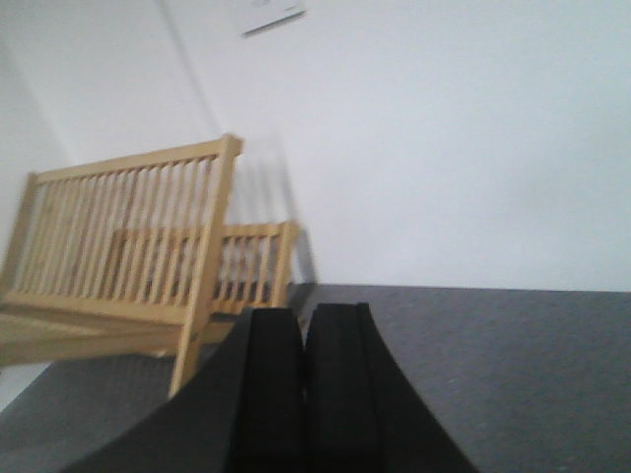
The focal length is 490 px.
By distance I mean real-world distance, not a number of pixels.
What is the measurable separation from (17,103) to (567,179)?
78.7cm

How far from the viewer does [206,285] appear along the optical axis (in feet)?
1.657

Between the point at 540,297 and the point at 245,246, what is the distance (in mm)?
391

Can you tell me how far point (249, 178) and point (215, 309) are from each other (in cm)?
19.1

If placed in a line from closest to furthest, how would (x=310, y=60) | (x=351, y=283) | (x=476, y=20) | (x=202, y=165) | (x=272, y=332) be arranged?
(x=272, y=332) < (x=476, y=20) < (x=310, y=60) < (x=202, y=165) < (x=351, y=283)

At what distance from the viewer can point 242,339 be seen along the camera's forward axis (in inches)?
3.85

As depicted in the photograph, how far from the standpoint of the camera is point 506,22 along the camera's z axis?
1.428 ft

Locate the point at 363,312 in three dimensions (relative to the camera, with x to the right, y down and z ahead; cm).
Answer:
(1.3, 2.1, 10.6)

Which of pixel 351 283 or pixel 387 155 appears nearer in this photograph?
pixel 387 155

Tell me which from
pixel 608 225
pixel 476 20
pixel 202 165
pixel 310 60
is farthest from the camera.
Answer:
pixel 202 165

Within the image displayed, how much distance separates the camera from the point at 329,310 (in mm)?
108

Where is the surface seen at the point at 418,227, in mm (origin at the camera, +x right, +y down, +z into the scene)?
(142, 13, 599)

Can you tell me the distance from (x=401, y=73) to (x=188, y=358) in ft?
1.179

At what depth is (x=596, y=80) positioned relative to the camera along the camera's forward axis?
0.425m

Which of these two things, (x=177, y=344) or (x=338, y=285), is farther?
(x=338, y=285)

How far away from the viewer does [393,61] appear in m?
0.503

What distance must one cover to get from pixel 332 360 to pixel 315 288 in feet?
2.142

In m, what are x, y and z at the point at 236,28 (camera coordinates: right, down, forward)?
(-0.076, -0.217, 0.565)

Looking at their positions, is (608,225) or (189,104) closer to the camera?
(608,225)

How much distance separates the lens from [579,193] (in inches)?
19.04

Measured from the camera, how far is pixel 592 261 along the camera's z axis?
0.514 m

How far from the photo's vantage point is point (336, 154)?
60.2cm

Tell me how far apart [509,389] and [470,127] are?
26.3 cm
